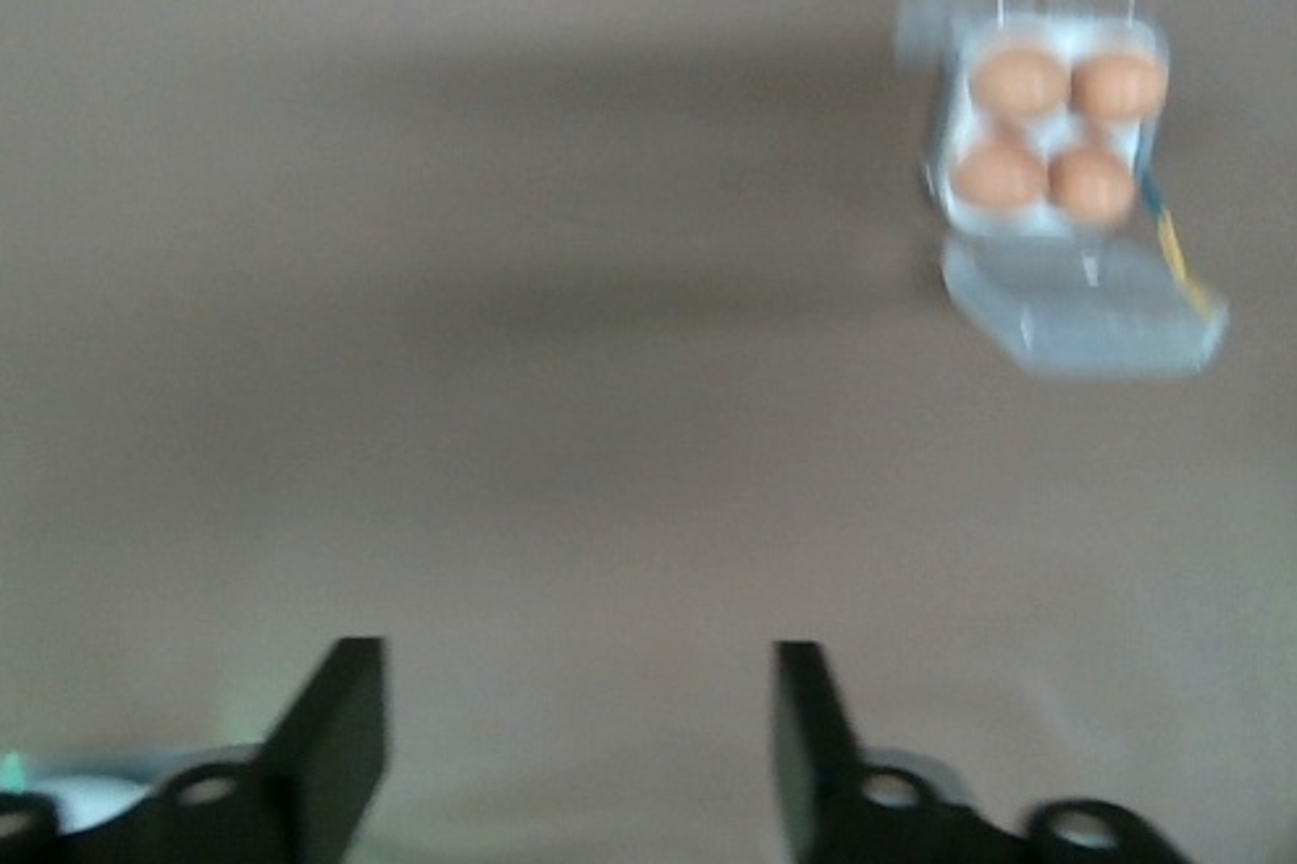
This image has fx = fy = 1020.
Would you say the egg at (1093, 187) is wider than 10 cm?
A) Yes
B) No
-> B)
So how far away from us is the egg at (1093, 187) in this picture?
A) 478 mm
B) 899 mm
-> A)
